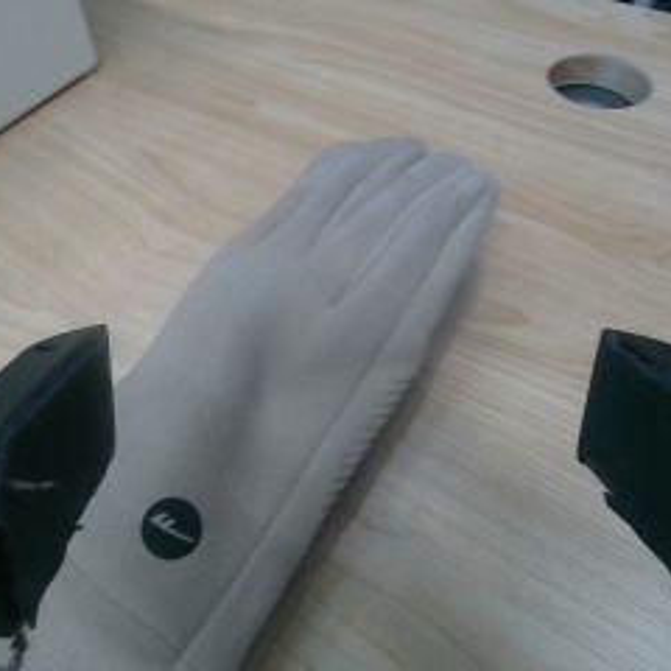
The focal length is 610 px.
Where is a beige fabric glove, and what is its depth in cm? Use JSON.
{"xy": [255, 398], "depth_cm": 17.6}
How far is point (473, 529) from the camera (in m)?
0.177
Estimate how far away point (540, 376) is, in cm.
20.6
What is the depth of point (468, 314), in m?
0.223
